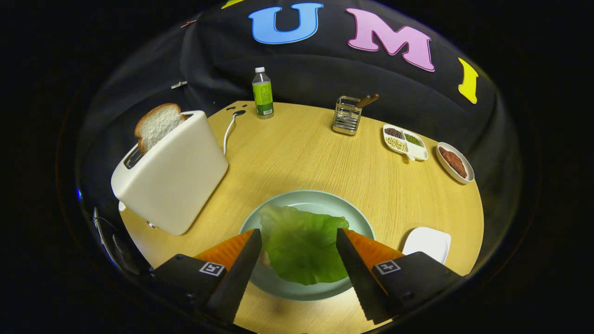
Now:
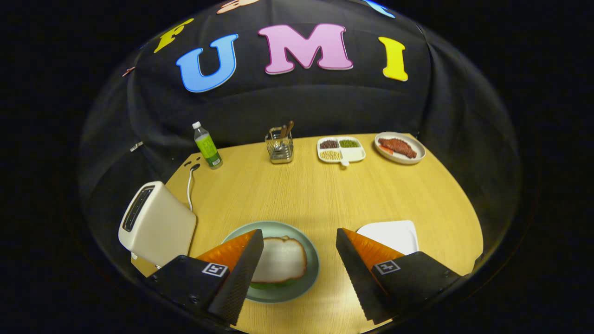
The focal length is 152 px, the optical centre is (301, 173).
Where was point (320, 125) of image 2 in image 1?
[388, 111]
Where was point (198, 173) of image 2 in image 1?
[242, 119]
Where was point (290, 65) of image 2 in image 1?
[375, 46]
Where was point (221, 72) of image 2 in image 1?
[299, 31]
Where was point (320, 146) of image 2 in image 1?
[385, 131]
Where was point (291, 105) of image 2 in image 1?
[367, 81]
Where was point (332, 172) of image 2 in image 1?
[396, 162]
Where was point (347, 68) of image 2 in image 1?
[429, 70]
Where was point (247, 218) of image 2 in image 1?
[295, 182]
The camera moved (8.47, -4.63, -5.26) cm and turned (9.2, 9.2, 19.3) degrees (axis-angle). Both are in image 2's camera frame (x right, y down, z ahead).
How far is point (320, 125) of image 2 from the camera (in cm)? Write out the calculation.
Match in image 1: (388, 111)
Lens distortion: too large to triangulate
Depth ≈ 65.4 cm
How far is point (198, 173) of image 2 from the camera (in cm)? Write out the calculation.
Match in image 1: (242, 119)
Lens distortion: too large to triangulate
Depth ≈ 52.9 cm
